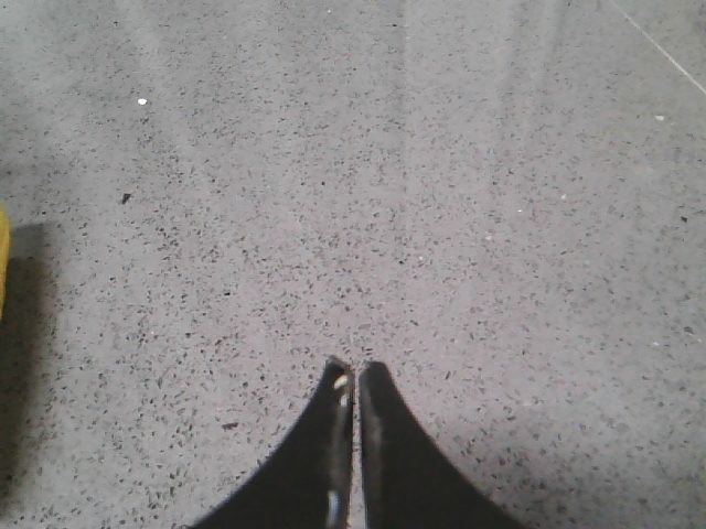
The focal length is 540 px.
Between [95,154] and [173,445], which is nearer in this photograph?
[173,445]

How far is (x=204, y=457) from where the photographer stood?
0.21 metres

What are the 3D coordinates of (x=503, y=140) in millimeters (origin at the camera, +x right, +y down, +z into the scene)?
(86, -66, 319)

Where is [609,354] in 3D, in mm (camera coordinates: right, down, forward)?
(104, 42, 225)

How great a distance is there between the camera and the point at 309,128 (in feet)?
1.11

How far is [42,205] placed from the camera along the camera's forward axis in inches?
11.96

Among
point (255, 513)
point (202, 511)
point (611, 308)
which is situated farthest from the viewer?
point (611, 308)

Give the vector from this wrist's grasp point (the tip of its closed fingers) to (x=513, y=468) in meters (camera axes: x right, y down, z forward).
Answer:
(0.056, 0.047, 0.080)

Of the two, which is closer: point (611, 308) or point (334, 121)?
point (611, 308)

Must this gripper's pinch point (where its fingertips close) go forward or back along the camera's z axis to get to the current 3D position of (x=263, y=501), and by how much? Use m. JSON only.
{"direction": "back", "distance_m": 0.049}

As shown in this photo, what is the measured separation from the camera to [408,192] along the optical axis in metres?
0.29

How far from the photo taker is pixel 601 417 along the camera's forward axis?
208 millimetres

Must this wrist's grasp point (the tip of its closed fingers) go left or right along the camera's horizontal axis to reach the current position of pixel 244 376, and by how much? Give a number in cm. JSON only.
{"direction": "left", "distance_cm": 4.8}

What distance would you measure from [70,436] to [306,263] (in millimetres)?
122

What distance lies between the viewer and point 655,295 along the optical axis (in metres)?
0.24

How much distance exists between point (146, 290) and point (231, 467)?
0.330 feet

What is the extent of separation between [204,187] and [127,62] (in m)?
0.16

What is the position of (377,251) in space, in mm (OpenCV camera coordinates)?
(10, -1, 268)

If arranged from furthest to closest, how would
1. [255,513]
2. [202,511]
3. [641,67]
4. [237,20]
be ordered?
[237,20]
[641,67]
[202,511]
[255,513]

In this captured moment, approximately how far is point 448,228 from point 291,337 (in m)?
0.10

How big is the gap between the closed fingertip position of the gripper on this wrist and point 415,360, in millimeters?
114

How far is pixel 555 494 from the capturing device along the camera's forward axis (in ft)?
0.63

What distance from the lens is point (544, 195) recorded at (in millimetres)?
287

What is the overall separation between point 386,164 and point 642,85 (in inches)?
6.99

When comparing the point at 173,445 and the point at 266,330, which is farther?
the point at 266,330

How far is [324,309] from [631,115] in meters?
0.23

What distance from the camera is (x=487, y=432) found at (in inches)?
8.12
